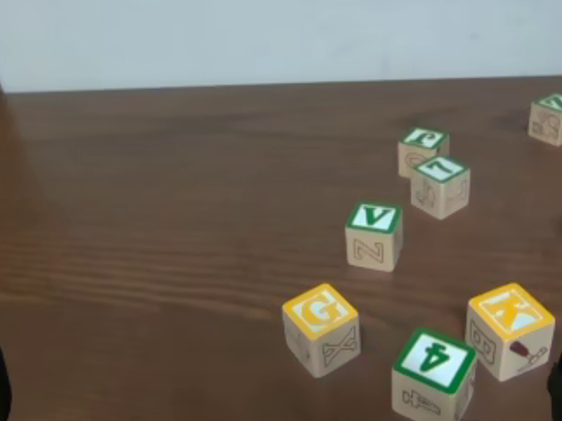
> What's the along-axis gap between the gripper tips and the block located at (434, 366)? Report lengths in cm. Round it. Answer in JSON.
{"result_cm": 12}
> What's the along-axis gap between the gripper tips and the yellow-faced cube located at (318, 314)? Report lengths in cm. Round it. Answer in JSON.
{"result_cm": 16}
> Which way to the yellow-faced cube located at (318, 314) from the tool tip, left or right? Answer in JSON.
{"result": "right"}
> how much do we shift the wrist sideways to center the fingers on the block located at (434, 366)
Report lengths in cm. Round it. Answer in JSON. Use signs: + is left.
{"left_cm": -7}
